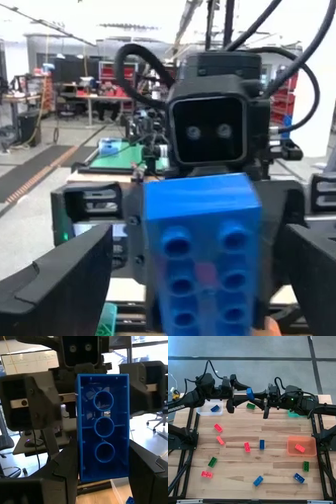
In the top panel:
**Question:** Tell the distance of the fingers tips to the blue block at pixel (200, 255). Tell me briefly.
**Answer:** Straight-line range from the fingertips to the blue block at pixel (200, 255): 6 mm.

